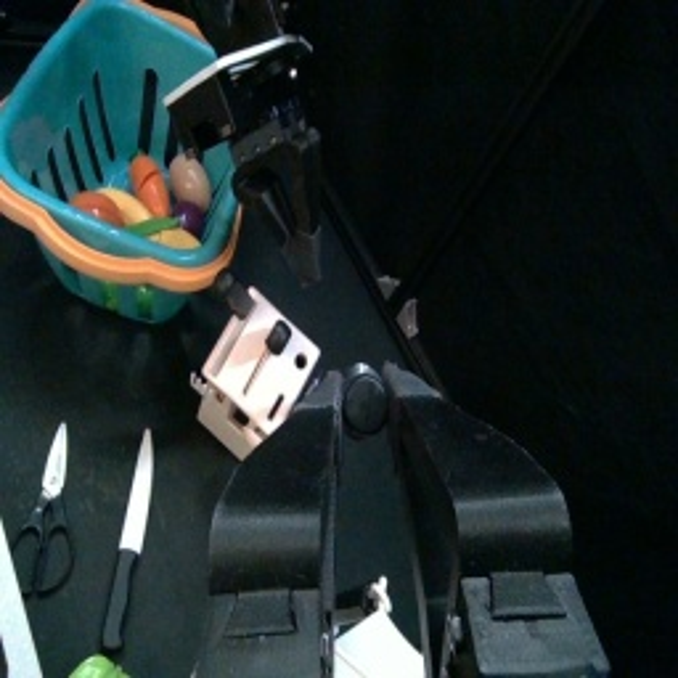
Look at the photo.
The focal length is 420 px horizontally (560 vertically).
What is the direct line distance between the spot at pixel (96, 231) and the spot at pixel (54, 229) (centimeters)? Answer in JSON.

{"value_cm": 2.7}

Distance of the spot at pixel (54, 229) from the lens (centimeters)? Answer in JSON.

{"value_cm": 29.5}

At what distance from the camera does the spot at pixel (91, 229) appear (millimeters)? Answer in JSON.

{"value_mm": 301}

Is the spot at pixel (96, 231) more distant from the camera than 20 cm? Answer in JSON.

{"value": true}

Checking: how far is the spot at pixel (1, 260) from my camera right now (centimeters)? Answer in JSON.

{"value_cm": 38.5}

